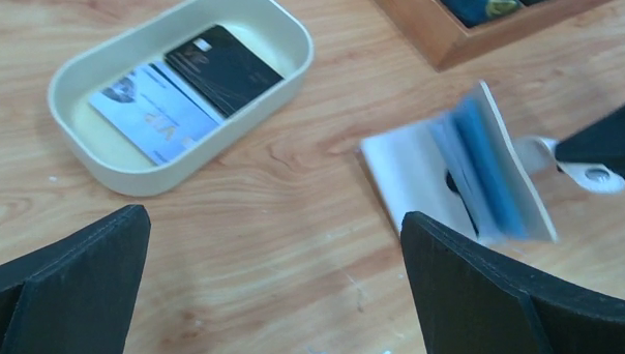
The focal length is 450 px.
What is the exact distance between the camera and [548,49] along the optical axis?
1.610ft

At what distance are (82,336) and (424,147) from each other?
0.294 m

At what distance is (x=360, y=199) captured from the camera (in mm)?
338

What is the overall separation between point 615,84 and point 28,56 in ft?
1.837

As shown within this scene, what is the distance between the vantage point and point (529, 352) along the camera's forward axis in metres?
0.078

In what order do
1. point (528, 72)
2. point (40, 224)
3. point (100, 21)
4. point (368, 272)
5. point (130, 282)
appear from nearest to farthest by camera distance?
point (130, 282), point (40, 224), point (368, 272), point (100, 21), point (528, 72)

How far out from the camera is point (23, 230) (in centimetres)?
26.1

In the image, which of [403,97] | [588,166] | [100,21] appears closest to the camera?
[588,166]

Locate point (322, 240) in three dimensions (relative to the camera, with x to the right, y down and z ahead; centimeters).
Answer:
(0.6, 4.4, 31.4)

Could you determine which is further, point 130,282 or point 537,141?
point 537,141

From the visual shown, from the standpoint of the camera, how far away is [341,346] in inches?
11.20

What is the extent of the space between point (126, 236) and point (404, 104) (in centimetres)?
30.8

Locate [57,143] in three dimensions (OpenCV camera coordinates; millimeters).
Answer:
(-176, -23, 292)

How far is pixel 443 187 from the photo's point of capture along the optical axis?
344 millimetres

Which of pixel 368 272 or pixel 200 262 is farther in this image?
pixel 368 272

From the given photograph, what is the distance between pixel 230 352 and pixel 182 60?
0.711ft

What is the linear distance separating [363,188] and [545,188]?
0.166 m

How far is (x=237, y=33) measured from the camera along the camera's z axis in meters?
0.373

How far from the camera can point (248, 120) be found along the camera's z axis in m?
0.311

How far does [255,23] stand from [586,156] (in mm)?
257

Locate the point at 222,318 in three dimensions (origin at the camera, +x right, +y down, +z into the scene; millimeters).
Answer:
(-55, 86, 271)

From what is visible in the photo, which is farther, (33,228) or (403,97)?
(403,97)

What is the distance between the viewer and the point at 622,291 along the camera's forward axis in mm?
364
